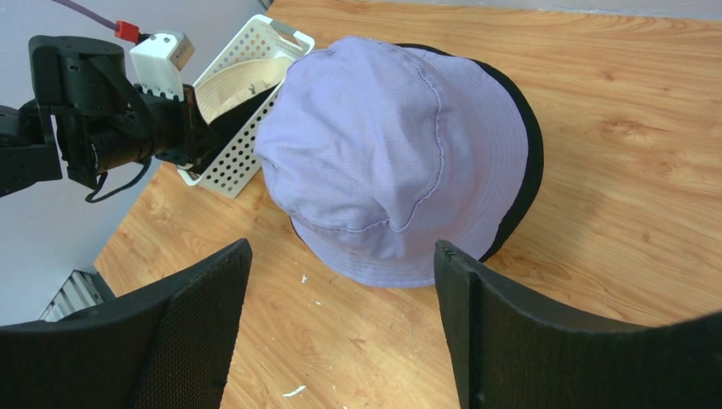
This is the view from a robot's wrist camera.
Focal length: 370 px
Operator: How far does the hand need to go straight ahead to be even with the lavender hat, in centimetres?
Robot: I'd say 8.2 cm.
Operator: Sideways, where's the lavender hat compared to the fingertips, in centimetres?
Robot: For the lavender hat: 3.3 cm to the right.
